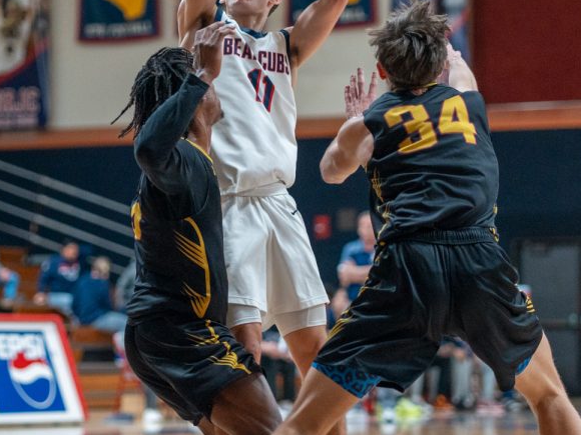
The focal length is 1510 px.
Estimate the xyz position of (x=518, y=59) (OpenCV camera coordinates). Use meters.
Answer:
(3.19, -2.22, 21.27)

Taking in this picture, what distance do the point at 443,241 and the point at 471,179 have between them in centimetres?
25

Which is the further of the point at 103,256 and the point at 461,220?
the point at 103,256

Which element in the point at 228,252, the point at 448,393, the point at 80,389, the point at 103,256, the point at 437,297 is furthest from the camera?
the point at 103,256

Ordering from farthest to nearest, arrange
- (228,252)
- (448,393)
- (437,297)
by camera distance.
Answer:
(448,393) → (228,252) → (437,297)

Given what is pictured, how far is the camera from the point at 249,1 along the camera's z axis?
5446mm

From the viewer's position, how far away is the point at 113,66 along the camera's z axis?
77.0 ft

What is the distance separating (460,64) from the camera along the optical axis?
5016 millimetres

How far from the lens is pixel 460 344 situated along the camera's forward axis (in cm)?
1900

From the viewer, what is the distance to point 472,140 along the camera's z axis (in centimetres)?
467

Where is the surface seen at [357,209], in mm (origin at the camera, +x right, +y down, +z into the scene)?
(975, -117, 22151)

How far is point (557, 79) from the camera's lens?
69.4ft

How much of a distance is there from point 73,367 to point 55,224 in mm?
7010

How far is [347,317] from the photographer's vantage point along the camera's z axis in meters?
4.40

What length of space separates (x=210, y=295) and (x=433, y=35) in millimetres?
1073

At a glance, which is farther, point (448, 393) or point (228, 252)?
point (448, 393)

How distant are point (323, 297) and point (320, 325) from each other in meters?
0.10

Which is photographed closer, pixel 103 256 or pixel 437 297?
pixel 437 297

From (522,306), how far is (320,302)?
1.03 meters

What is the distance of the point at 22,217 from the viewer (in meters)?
24.0

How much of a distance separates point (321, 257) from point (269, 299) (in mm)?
17127

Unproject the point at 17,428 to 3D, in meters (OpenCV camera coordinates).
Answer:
(-2.76, 2.14, 15.17)

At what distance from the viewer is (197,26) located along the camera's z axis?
5.32 metres
